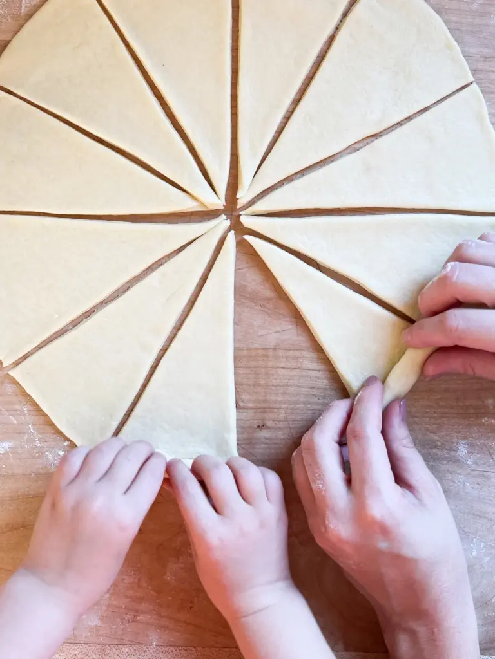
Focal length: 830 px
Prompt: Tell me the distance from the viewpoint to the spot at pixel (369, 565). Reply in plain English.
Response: Relative to the camera, the spot at pixel (369, 565) sits at a depth of 19.8 inches.

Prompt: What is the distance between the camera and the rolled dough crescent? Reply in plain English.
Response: Looking through the camera, the rolled dough crescent is about 20.9 inches away.

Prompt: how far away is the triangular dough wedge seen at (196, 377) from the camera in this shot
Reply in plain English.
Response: In this image, the depth of the triangular dough wedge seen at (196, 377) is roughly 21.2 inches.

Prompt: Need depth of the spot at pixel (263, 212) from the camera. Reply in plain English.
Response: The range from the camera to the spot at pixel (263, 212) is 21.8 inches.

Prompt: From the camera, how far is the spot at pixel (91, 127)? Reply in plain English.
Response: The camera is separated from the spot at pixel (91, 127) by 21.7 inches.

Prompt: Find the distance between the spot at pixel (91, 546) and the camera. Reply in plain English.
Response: The distance between the lens and the spot at pixel (91, 546) is 19.5 inches.

